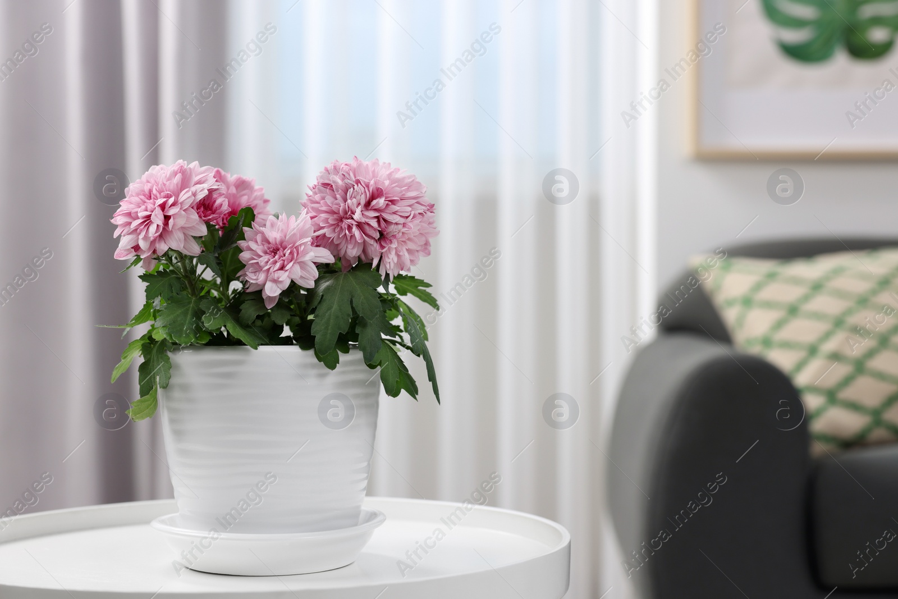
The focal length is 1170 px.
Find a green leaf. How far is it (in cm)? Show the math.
Location: (420, 344)
Edge pixels: (402, 301), (439, 401)
Size in pixels = √((439 - 402)² + (401 - 301)²) = 107 px
Actual size ≈ 7.6 cm
Depth = focal length · actual size / size in pixels = 1170 · 7.6 / 107 = 83.1 cm
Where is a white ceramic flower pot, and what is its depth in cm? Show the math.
Location: (267, 439)
Edge pixels: (164, 430), (372, 446)
Size in pixels = √((372 - 164)² + (446 - 430)²) = 209 px
Actual size ≈ 14.0 cm
Depth = focal length · actual size / size in pixels = 1170 · 14.0 / 209 = 78.4 cm
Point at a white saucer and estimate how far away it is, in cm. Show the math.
Location: (267, 547)
Edge pixels: (173, 549), (367, 542)
Size in pixels = √((367 - 173)² + (549 - 542)²) = 194 px
Actual size ≈ 13.0 cm
Depth = focal length · actual size / size in pixels = 1170 · 13.0 / 194 = 78.4 cm
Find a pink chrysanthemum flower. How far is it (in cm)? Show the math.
Location: (371, 215)
Edge pixels: (310, 186), (429, 242)
Size in pixels = √((429 - 310)² + (242 - 186)²) = 132 px
Actual size ≈ 9.1 cm
Depth = focal length · actual size / size in pixels = 1170 · 9.1 / 132 = 80.7 cm
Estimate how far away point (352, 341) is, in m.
0.80
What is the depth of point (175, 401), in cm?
79.0
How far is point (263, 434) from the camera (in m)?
0.77
